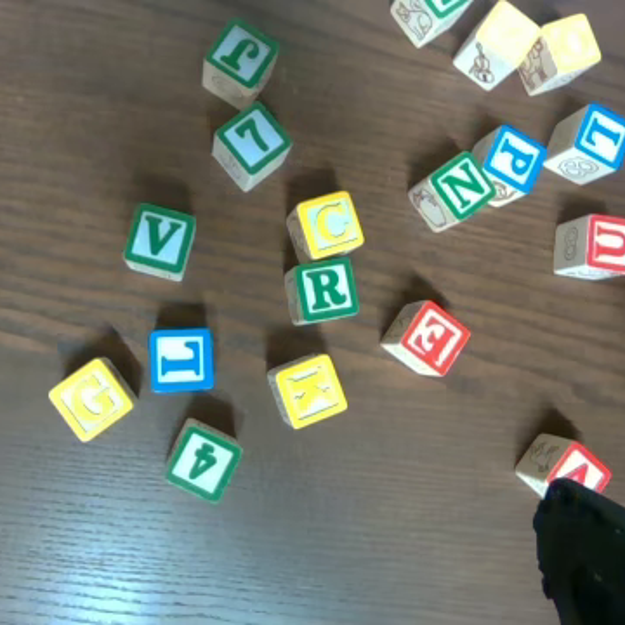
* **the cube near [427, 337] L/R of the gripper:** Right
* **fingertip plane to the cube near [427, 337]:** 188 mm
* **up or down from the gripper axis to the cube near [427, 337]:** Down
